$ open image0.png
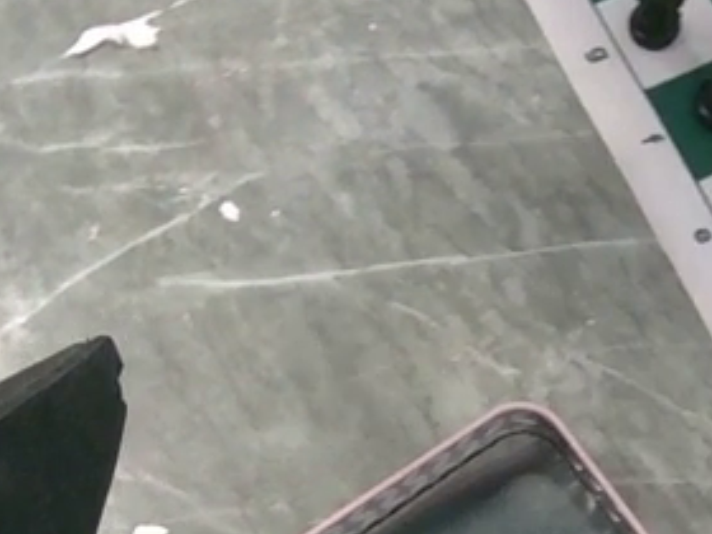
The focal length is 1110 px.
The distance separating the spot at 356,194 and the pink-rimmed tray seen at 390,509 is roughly 10.4 cm.
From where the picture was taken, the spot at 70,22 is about 40.9 cm away.
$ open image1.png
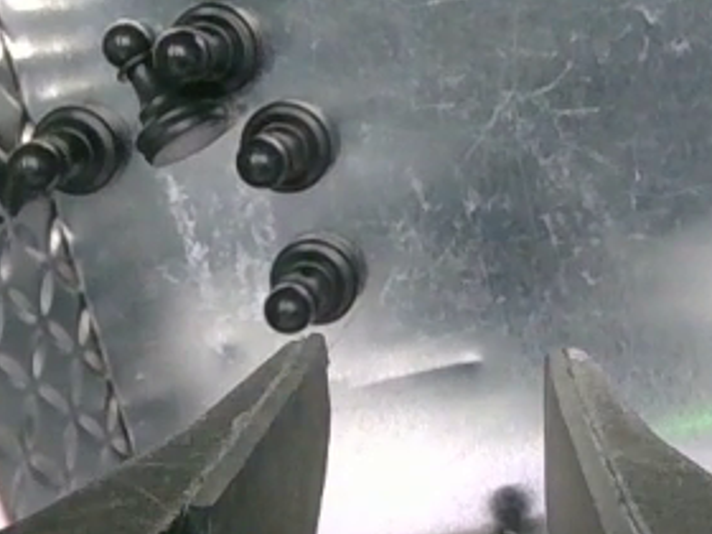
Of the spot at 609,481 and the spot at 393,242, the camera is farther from the spot at 393,242.
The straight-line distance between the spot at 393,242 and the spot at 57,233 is 6.1 cm.
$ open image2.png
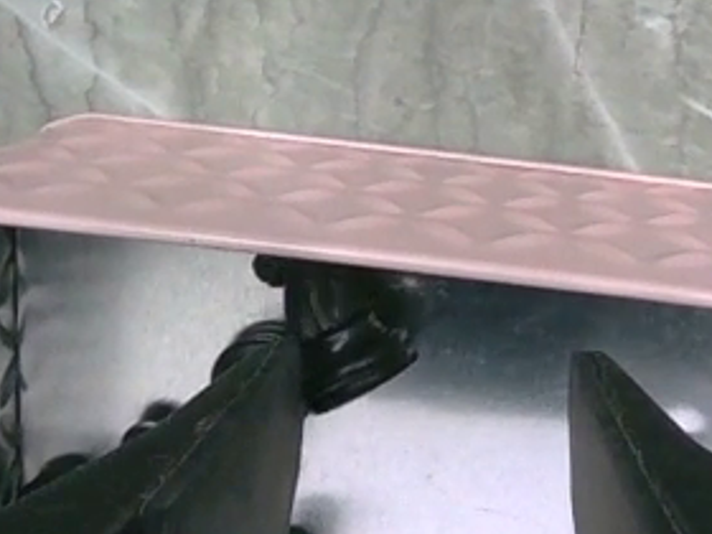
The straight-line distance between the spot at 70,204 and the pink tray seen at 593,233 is 5.8 cm.
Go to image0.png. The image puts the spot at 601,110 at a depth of 36.0 cm.
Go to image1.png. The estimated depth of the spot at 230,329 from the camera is 20.8 cm.
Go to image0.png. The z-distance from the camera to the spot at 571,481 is 32.2 cm.
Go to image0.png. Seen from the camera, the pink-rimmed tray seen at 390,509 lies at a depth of 32.5 cm.
